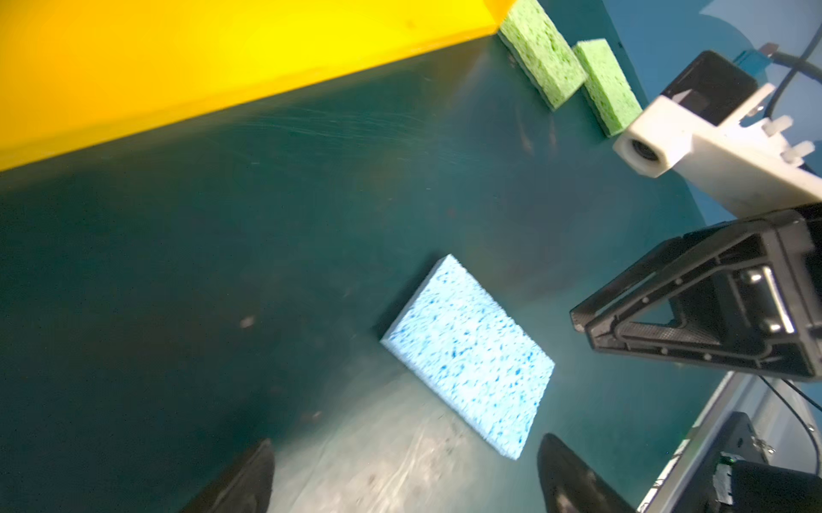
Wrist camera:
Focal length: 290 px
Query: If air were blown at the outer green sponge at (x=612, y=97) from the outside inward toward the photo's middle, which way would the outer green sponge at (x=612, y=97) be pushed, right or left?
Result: left
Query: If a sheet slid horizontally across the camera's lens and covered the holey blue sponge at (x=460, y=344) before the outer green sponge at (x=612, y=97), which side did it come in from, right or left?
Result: left
